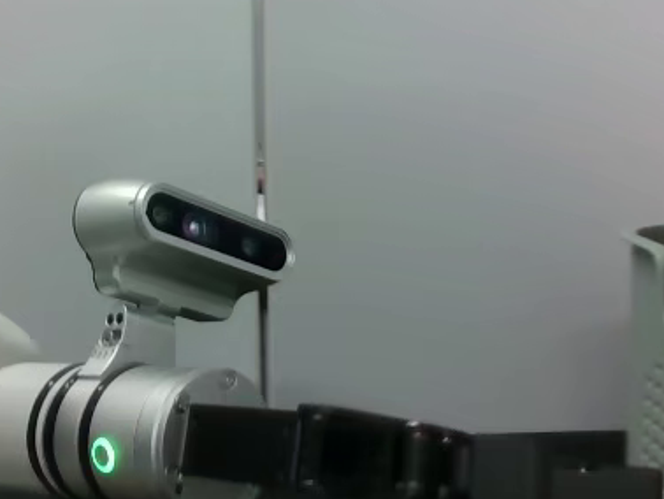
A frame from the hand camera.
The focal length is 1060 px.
Seen from the camera, the spot at (631,6) lies at a depth of 74.4 cm.
The segment joining the spot at (150,136) and the spot at (150,113) has a length of 1.5 cm.
The spot at (636,375) lies at roughly 58.2 cm from the camera.
From the viewpoint of this photo, the spot at (9,426) is 42.9 cm away.
In this image, the depth of the spot at (195,11) is roughly 69.6 cm.
Straight-line distance, the spot at (636,375) to the spot at (195,11): 35.6 cm.
